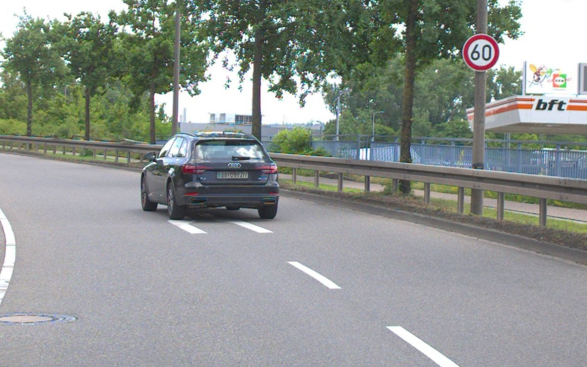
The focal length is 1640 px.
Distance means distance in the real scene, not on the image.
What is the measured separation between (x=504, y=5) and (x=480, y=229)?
9.30 meters

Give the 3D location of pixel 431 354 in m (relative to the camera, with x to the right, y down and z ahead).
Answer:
(0.99, 1.22, 11.77)

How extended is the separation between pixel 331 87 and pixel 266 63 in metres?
3.69

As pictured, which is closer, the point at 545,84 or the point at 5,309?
the point at 5,309

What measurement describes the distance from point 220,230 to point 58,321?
36.3 feet

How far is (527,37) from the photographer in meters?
32.1

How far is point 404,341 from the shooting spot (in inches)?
493

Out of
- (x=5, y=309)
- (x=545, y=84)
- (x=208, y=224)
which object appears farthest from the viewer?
(x=545, y=84)

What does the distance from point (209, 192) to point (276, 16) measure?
18678 mm

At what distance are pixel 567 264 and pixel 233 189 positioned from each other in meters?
7.73

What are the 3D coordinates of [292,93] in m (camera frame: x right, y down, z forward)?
(-0.04, -2.55, 46.80)

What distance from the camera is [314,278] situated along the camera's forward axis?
56.6 feet

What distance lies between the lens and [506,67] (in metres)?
26.1

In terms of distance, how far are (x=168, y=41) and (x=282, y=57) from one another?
9.08m

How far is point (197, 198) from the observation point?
26.0m

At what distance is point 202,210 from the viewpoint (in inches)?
1022

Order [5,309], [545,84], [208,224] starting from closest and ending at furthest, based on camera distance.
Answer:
[5,309] < [208,224] < [545,84]

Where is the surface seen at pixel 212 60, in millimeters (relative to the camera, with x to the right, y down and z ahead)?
(-2721, -4108, 54884)

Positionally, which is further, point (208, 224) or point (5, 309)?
point (208, 224)

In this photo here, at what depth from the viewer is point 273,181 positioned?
25.7 m

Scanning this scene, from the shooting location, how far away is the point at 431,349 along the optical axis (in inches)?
474

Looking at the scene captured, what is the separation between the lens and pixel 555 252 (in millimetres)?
20139
